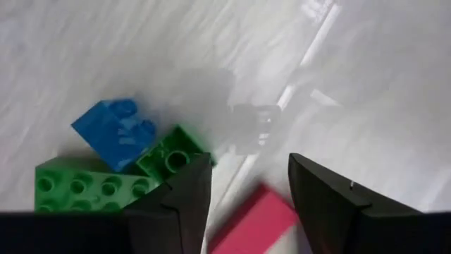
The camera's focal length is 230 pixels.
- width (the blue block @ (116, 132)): 3.4 cm
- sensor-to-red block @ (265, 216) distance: 14.7 cm
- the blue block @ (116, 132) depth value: 11.8 cm
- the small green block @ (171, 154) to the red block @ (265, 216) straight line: 7.3 cm
